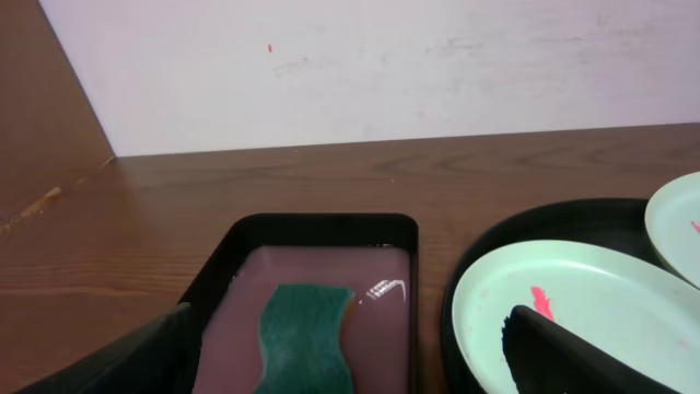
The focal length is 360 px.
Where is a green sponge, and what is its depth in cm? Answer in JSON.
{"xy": [307, 370], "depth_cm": 23.3}
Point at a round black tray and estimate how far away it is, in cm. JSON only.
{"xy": [602, 222], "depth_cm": 35.9}
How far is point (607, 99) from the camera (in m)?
0.54
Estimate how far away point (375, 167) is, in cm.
53.4
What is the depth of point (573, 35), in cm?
50.1
